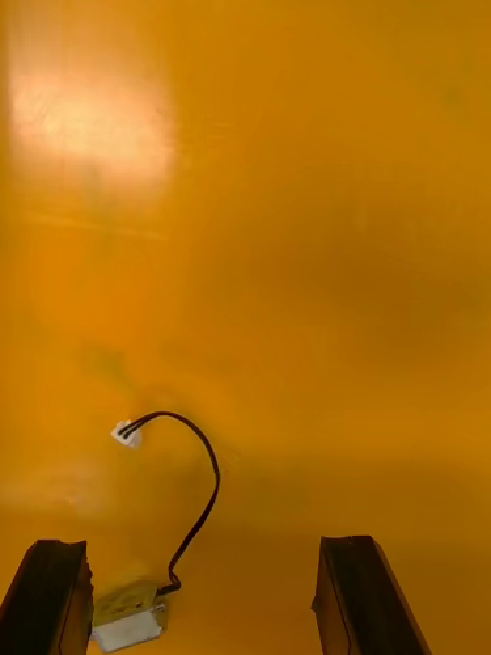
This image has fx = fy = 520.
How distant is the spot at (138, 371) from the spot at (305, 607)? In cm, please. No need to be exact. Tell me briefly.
About 9 cm.
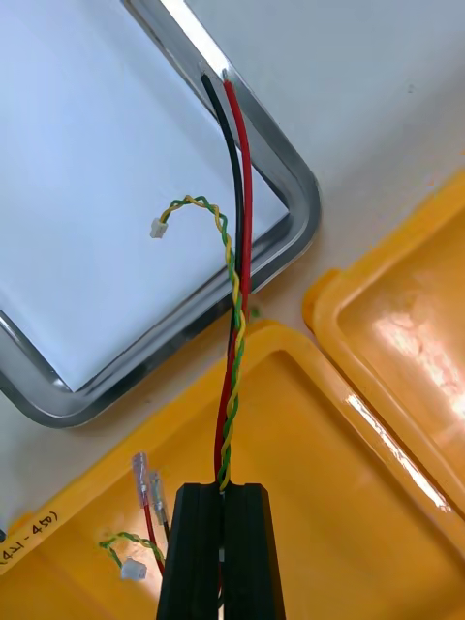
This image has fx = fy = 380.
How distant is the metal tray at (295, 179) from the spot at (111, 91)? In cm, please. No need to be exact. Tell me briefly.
About 14 cm.
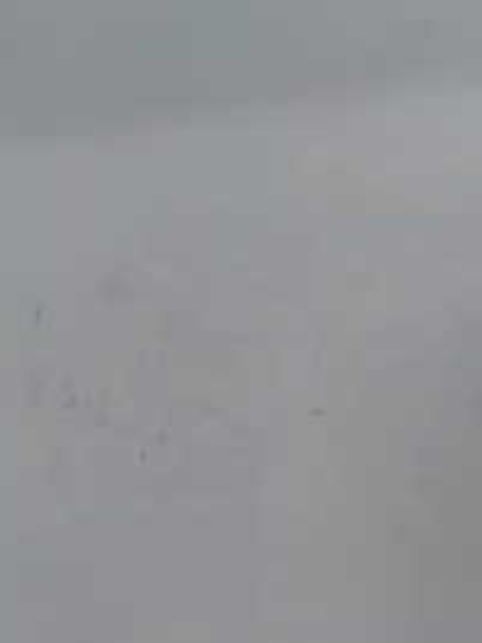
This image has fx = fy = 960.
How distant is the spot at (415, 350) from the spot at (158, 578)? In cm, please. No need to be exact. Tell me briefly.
About 4 cm.
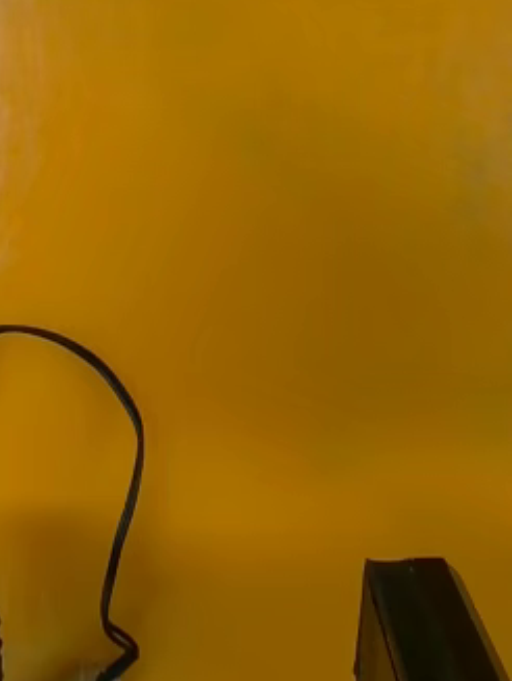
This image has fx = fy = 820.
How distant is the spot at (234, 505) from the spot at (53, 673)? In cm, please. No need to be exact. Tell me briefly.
About 4 cm.
